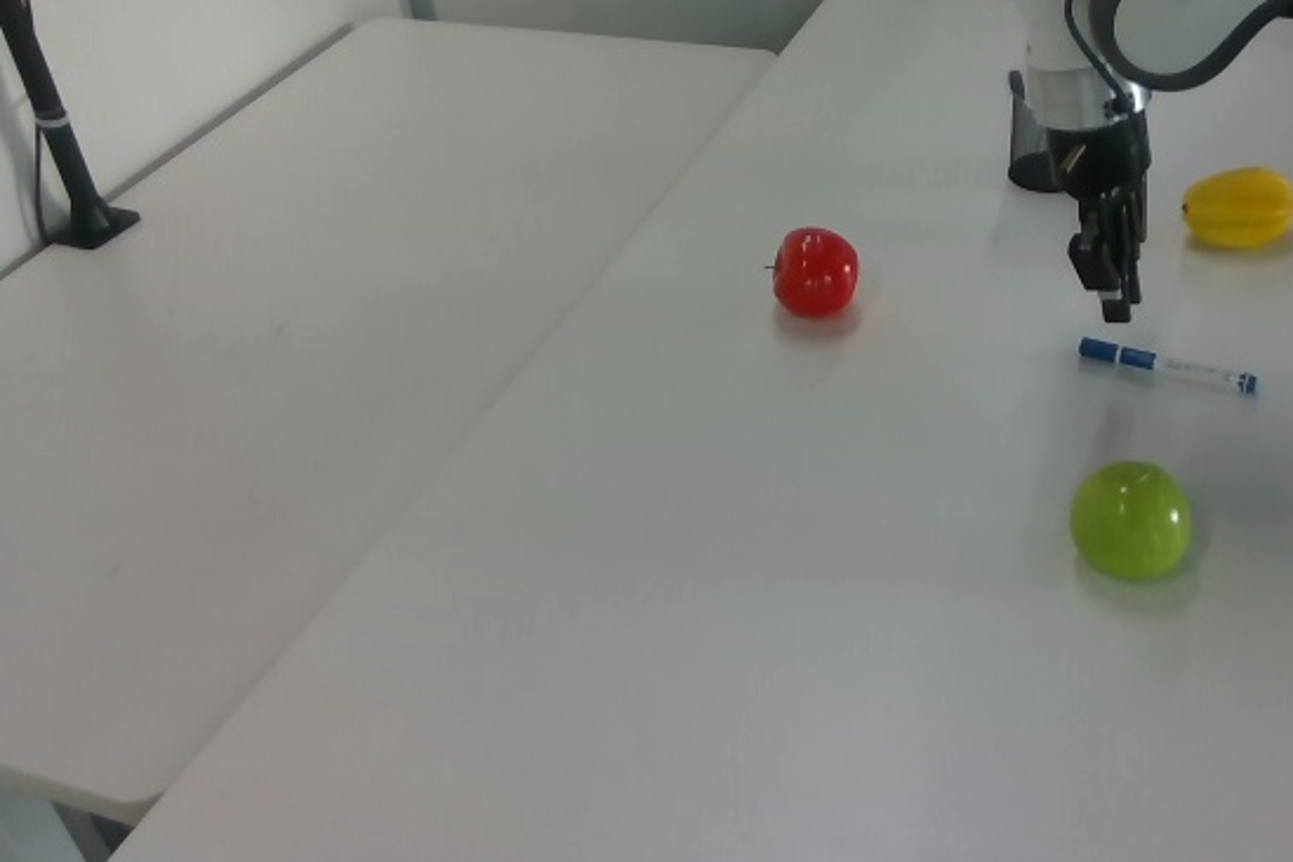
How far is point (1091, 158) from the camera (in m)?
1.072
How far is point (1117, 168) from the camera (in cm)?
107.4
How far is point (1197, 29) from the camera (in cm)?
89.4
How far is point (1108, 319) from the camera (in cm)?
115.7
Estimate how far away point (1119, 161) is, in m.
1.072
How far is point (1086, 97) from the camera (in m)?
1.040
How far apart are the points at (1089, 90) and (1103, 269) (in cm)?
14.1
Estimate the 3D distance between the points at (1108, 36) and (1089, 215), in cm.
20.0
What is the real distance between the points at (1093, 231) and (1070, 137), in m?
0.074
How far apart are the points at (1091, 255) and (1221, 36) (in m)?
0.228
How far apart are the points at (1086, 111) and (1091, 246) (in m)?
0.102
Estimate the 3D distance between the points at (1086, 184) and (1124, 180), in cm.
2.8
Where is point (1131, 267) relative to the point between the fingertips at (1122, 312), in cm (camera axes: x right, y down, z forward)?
0.5, -3.6, -1.1
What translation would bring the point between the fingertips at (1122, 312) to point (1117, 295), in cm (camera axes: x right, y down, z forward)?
-1.3, -1.1, -3.8
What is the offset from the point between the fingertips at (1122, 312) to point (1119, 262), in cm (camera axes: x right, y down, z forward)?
-1.6, -3.6, -5.3
